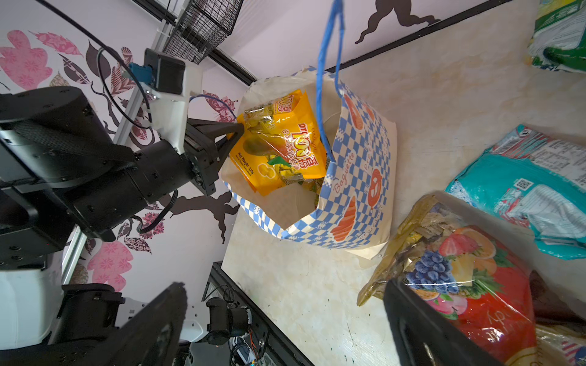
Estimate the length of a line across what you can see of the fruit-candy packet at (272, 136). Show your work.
Actual span ≈ 13.6 cm
Edge pixels: (262, 105), (287, 184)
Span in pixels = sqrt((287 - 262)^2 + (184 - 105)^2) = 83 px
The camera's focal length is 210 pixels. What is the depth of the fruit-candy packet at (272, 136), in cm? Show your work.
Depth = focal length * actual span / span in pixels = 210 * 13.6 / 83 = 34.4 cm
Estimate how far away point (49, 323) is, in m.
0.294
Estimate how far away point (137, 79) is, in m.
0.192
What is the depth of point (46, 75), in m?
0.519
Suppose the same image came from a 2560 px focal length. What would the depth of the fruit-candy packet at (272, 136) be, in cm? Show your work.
Depth = focal length * actual span / span in pixels = 2560 * 13.6 / 83 = 419.5 cm
